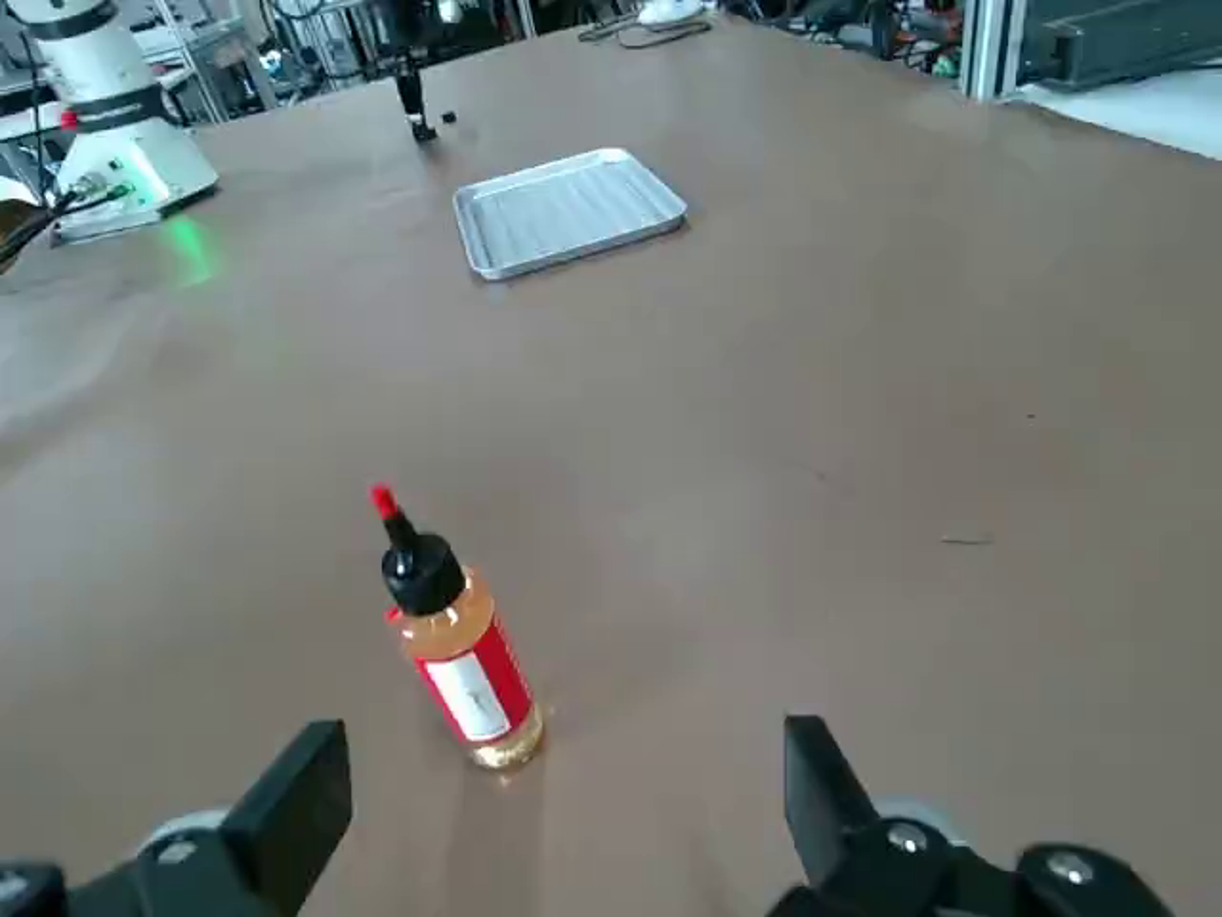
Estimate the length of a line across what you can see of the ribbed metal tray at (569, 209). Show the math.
True size ~ 20.1 cm
Edge pixels: (462, 239), (662, 182)
Apparent size = sqrt((662 - 462)**2 + (239 - 182)**2) = 208 px
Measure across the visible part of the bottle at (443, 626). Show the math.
True size ~ 3.2 cm
Edge pixels: (401, 648), (493, 602)
Apparent size = sqrt((493 - 401)**2 + (648 - 602)**2) = 103 px
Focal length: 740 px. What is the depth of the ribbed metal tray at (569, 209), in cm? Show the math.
Distance = focal length * true size / apparent size = 740 * 20.1 / 208 = 71.5 cm
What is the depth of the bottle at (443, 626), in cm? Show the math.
Distance = focal length * true size / apparent size = 740 * 3.2 / 103 = 23.0 cm
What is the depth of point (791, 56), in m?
1.07
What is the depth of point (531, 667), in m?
0.31
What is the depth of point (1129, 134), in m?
0.63
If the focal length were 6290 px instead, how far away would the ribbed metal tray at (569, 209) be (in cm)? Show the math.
Distance = focal length * true size / apparent size = 6290 * 20.1 / 208 = 607.8 cm
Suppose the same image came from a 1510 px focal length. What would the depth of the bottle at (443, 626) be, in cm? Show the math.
Distance = focal length * true size / apparent size = 1510 * 3.2 / 103 = 46.9 cm
